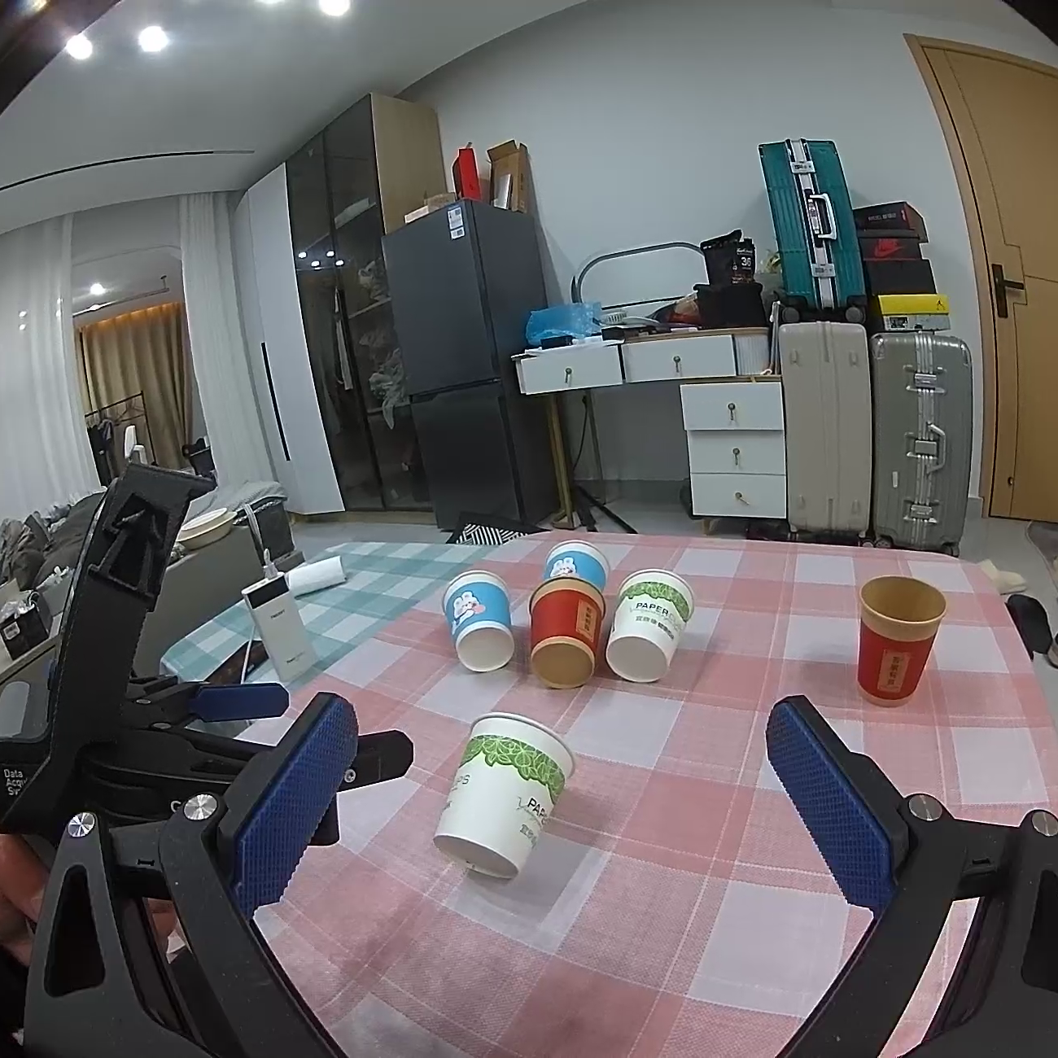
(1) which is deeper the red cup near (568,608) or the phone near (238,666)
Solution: the phone
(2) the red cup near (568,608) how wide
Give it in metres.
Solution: approximately 0.060 metres
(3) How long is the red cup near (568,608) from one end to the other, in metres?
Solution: approximately 0.103 metres
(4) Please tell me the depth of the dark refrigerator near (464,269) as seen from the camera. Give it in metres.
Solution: approximately 1.750 metres
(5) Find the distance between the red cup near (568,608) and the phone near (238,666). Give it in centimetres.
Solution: approximately 62.5 centimetres
